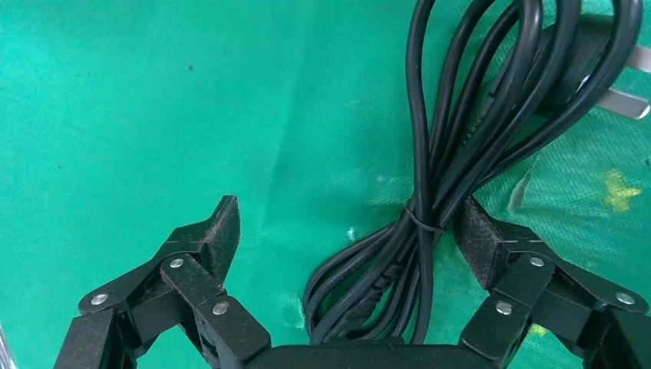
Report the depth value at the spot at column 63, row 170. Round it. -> 25 cm.
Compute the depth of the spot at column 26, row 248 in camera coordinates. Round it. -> 30 cm.
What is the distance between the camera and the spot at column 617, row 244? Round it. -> 13 cm.
